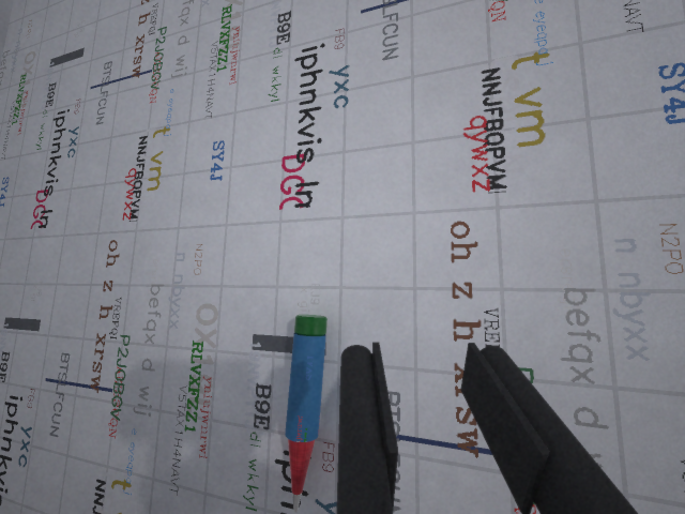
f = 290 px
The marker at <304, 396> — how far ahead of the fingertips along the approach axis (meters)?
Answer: 0.049 meters.
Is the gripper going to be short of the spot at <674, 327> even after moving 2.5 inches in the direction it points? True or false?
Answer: False.
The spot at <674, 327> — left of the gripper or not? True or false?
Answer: False.
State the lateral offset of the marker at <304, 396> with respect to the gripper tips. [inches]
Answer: 1.8 inches to the left.
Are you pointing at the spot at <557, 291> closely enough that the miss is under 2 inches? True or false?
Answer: False.
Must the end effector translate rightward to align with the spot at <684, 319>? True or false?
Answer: True.
